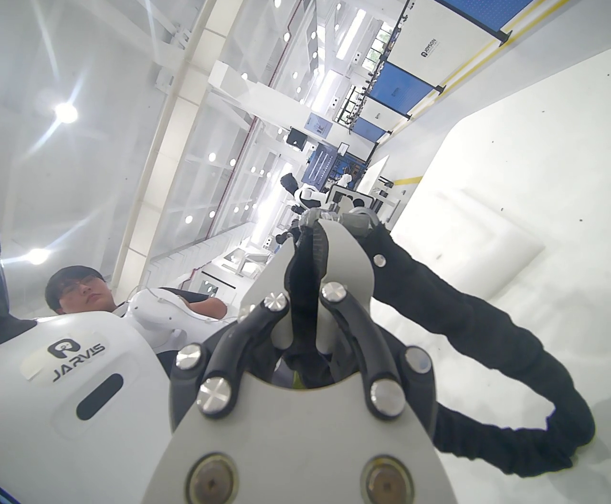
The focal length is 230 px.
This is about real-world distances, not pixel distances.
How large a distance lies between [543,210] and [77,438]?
0.611 m

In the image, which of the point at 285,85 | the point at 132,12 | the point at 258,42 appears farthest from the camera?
the point at 285,85

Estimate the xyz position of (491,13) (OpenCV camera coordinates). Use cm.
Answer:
(196.2, -237.4, 208.2)

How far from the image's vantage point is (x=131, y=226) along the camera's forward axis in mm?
3809

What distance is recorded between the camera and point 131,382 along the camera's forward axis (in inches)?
12.28

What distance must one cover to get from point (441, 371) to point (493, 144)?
0.415 meters

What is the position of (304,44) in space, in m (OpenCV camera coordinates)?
(0.033, -4.686, 5.225)

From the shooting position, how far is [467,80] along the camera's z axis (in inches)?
104.21

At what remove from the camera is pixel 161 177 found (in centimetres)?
377.4

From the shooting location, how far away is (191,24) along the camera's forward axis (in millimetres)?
3360

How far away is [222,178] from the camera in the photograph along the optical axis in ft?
17.641

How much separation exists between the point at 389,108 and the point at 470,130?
3953 mm

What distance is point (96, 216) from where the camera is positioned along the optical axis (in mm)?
3352

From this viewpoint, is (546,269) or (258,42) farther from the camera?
(258,42)

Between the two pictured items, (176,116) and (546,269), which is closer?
(546,269)

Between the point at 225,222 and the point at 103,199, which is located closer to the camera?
the point at 103,199

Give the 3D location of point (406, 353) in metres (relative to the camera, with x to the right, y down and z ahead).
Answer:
(0.032, 0.035, 0.070)

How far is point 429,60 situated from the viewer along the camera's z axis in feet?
9.309

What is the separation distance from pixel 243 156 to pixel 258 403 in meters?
5.928

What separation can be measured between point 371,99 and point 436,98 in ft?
3.520

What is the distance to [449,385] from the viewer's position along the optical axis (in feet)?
0.904

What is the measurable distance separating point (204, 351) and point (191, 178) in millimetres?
5004

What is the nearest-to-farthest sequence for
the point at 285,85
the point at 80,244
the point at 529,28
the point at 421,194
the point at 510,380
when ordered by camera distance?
1. the point at 510,380
2. the point at 421,194
3. the point at 529,28
4. the point at 80,244
5. the point at 285,85
